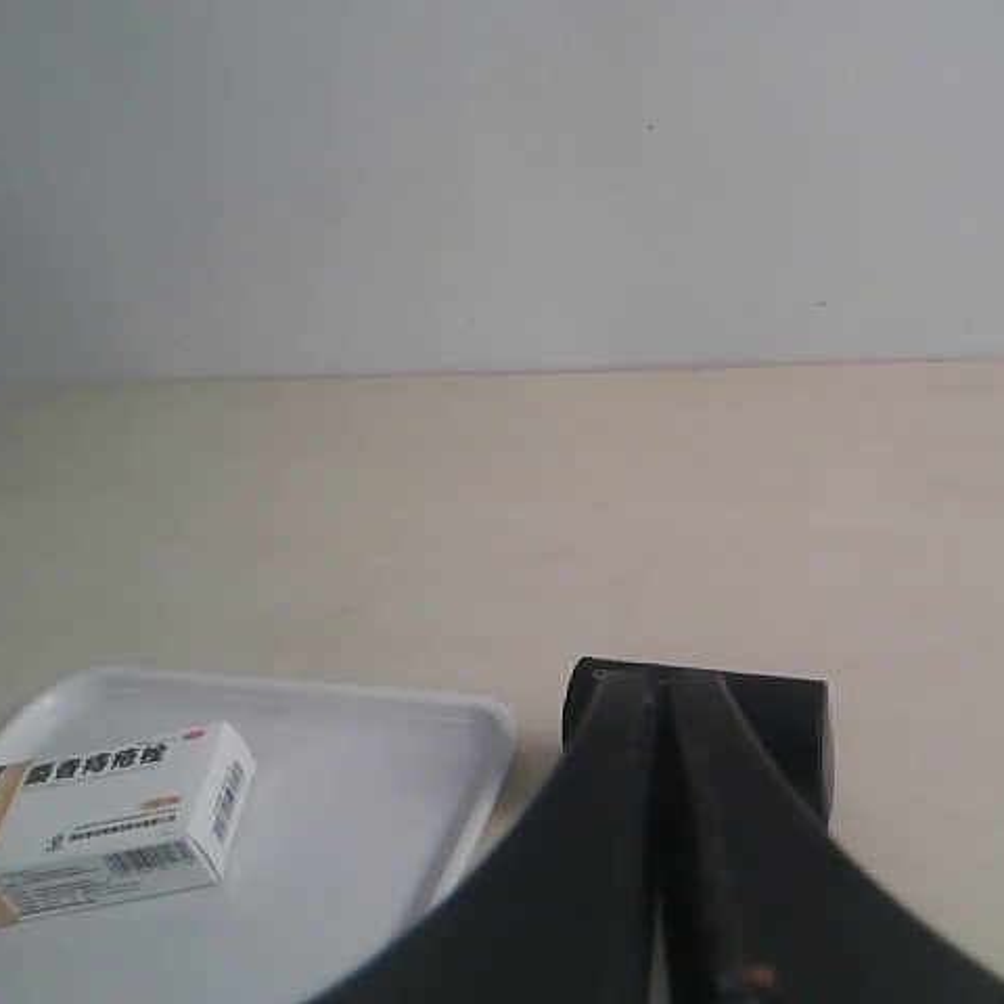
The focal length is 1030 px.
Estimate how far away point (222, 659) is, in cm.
53.4
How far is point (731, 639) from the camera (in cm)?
48.3
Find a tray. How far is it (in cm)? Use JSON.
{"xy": [388, 787], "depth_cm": 44.4}
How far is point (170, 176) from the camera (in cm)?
72.3
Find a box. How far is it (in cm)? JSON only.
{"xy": [118, 820], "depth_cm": 40.7}
